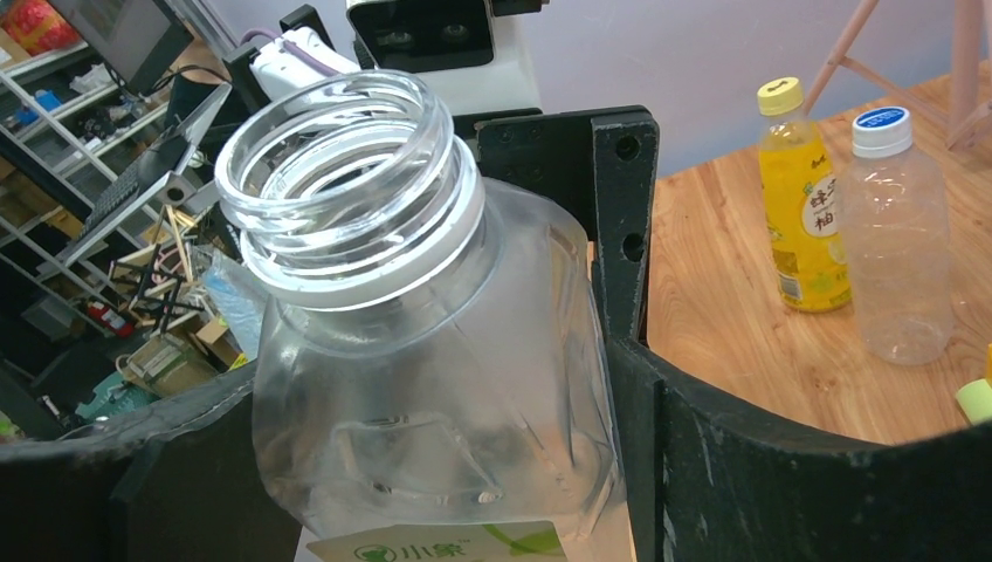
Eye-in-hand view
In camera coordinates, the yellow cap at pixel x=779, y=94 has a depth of 0.379 m.
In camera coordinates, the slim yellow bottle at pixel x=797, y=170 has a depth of 0.399 m.
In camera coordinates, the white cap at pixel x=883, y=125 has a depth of 0.315 m.
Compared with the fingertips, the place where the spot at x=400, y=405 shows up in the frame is lower.
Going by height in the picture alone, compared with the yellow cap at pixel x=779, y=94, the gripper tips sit lower.
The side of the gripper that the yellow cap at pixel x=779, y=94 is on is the right.
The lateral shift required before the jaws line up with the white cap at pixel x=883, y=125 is 0.254 m to the right.
